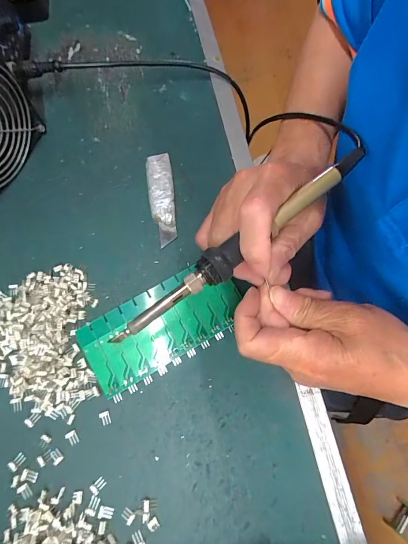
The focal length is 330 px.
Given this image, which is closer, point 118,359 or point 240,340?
point 240,340

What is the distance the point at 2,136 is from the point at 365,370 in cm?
35.3

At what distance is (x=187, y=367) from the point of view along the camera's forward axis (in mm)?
277

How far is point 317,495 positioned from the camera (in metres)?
0.248

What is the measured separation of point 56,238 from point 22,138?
0.105m

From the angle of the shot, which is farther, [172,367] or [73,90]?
[73,90]

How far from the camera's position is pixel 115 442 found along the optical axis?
0.260m

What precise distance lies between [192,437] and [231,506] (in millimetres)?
56

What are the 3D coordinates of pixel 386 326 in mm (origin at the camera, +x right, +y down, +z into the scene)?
(112, 33, 199)

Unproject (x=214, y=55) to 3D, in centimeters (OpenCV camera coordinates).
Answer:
(1.2, -25.4, 38.2)

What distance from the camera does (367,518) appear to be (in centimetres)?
88.2

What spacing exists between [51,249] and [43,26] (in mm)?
287

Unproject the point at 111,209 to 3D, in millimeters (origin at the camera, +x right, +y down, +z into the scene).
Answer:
(-93, -63, 328)

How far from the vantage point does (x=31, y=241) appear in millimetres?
314

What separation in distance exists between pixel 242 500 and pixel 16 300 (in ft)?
0.812

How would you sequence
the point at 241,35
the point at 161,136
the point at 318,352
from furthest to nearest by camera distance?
the point at 241,35
the point at 161,136
the point at 318,352

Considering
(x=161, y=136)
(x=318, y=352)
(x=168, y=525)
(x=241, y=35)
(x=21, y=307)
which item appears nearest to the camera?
(x=318, y=352)

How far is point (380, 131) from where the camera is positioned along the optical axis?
0.760 feet

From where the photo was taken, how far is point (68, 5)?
403 millimetres

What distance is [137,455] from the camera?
25.8cm

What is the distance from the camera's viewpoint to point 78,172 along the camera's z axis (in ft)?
1.111

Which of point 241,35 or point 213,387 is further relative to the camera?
point 241,35

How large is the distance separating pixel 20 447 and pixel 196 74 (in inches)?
15.84
